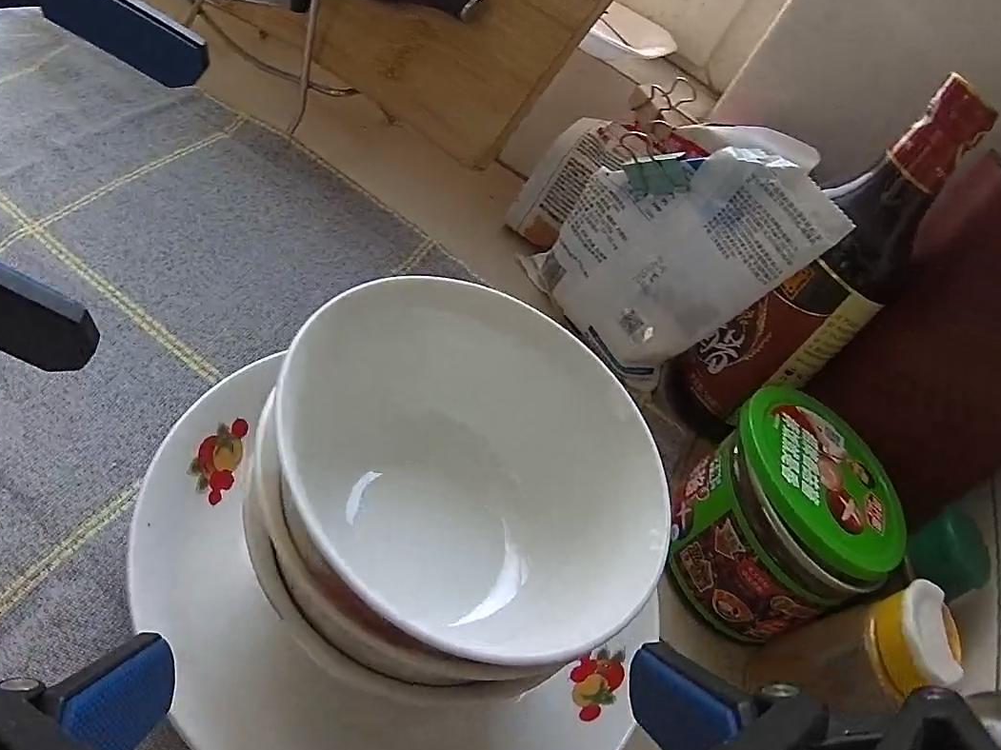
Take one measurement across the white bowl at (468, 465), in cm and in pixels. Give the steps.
Actual size: about 10.6 cm
Edges: (314, 314), (625, 625)
Size in the image = sqrt((625 - 314)^2 + (625 - 314)^2) = 440 px
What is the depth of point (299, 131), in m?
0.404
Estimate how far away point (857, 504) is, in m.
0.266
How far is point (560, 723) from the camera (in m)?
0.223
